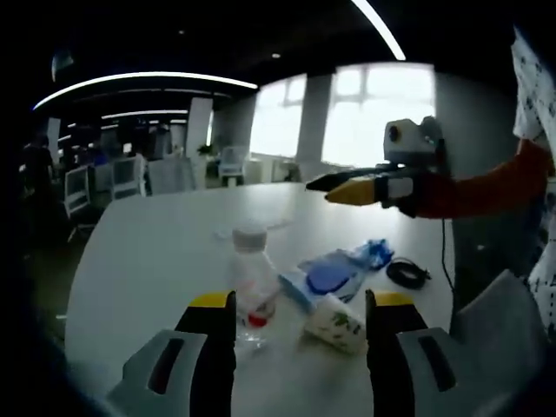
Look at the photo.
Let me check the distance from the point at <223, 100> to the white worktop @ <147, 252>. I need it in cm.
630.0 centimeters
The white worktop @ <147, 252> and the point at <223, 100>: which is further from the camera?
The point at <223, 100>
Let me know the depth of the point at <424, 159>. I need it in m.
0.183 meters
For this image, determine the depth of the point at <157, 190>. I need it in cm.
103.4 centimeters
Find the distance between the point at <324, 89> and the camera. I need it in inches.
105.3 inches
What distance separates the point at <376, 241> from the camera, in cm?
52.7 centimeters
